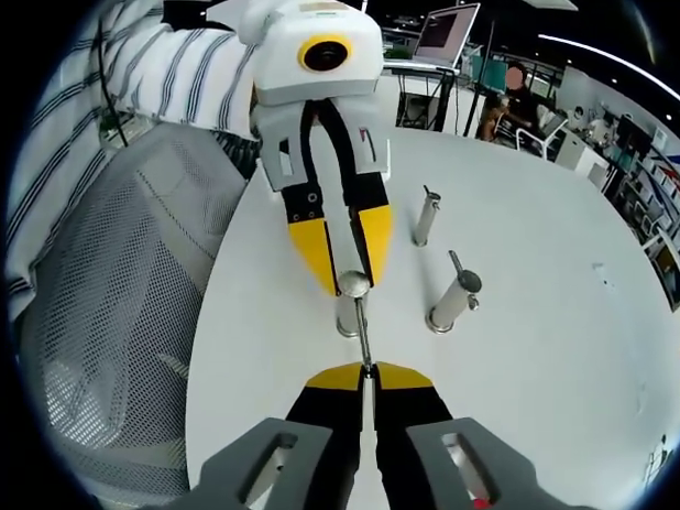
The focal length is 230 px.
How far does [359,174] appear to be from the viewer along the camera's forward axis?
135 mm

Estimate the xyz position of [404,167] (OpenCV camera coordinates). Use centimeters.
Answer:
(10.6, -14.6, 36.2)

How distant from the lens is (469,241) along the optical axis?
0.824 ft

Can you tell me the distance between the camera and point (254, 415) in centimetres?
13.8

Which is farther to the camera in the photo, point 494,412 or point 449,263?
point 449,263

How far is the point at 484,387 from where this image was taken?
0.144 m

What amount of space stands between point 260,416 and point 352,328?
0.103m

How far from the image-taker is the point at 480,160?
412mm

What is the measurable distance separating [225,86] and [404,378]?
0.815ft

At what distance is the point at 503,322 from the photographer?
18.2 cm

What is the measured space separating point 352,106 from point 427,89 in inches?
78.33

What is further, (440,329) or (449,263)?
(449,263)

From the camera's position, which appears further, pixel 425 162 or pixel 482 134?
pixel 482 134

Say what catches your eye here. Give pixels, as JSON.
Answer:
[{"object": "laptop", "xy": [446, 36]}]

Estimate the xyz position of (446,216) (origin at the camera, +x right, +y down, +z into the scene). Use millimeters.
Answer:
(138, -51, 281)

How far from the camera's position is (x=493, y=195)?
0.323m

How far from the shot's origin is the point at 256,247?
24.9 cm

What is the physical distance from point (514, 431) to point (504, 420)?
0.057 feet
